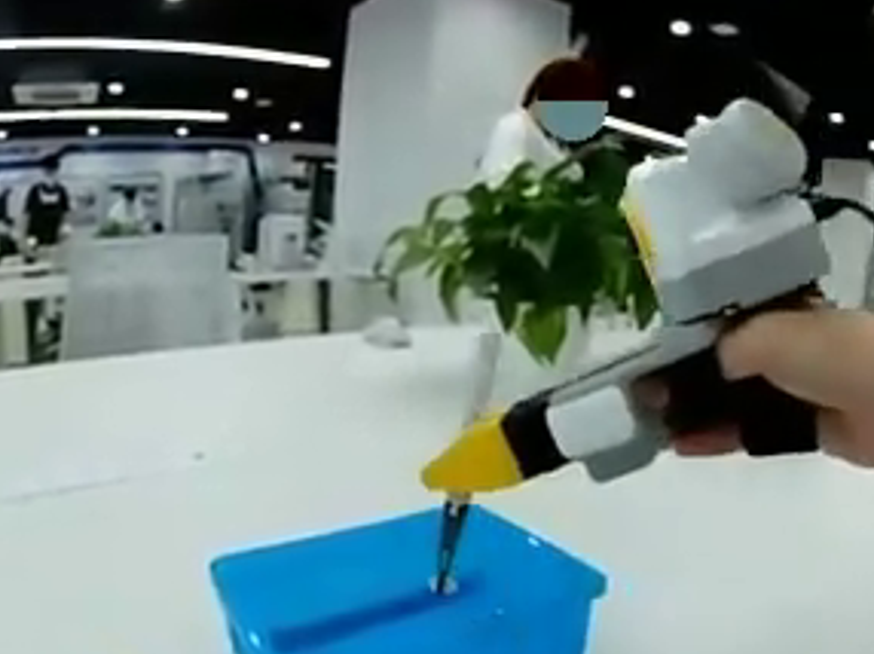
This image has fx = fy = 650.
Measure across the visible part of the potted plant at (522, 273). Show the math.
True size ≈ 24.2 cm
Edge pixels: (490, 185), (556, 363)
Size in the image = √((556 − 490)² + (363 − 185)²) = 190 px
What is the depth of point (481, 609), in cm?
36.4
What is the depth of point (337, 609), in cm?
33.3
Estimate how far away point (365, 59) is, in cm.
342.6
